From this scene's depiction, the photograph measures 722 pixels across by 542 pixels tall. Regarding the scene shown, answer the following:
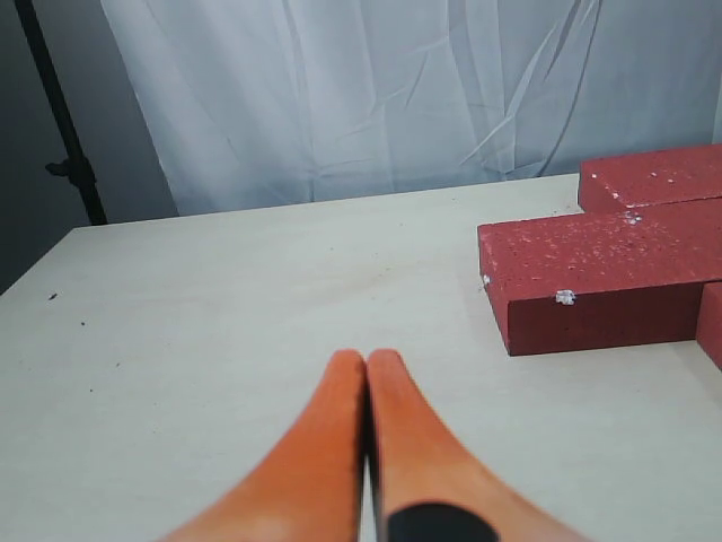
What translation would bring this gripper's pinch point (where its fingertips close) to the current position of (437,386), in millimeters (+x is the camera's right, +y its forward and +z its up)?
(53, 270, -67)

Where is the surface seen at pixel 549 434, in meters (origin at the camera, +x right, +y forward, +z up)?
(0.116, 0.342, -0.115)

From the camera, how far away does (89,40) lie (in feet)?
2.192

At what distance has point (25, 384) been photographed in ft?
1.475

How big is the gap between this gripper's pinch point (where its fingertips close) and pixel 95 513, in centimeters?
29.2

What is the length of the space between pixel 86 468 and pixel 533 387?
0.298 m

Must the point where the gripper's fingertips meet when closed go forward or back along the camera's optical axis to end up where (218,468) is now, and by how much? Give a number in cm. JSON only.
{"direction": "forward", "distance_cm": 23.0}

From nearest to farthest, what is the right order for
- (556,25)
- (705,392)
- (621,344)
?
(705,392)
(621,344)
(556,25)

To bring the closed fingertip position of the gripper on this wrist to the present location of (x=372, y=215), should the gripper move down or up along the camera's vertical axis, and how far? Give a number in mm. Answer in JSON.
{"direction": "up", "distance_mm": 68}

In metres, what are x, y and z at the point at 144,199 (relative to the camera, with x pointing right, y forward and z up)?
(-0.294, 0.766, 0.064)

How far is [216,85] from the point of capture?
0.674 meters

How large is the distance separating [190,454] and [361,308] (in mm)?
183

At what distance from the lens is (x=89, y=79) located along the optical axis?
692 mm

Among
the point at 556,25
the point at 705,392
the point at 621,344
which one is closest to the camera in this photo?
the point at 705,392

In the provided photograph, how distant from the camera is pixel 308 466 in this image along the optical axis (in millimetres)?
74

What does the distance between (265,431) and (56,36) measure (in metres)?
0.562

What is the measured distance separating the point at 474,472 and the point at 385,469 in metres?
0.012

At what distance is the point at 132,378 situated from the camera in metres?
0.439

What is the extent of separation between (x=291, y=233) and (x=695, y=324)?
0.403m

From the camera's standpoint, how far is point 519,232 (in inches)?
18.52

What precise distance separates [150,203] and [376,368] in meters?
0.729

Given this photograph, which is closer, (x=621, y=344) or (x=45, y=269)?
(x=621, y=344)

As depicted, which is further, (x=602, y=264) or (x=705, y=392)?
(x=602, y=264)

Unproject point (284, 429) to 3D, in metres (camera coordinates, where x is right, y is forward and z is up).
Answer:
(-0.050, 0.372, -0.123)

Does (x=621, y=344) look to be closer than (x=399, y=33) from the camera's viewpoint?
Yes

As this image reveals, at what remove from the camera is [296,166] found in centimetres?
72.0

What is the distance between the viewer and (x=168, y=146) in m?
0.720
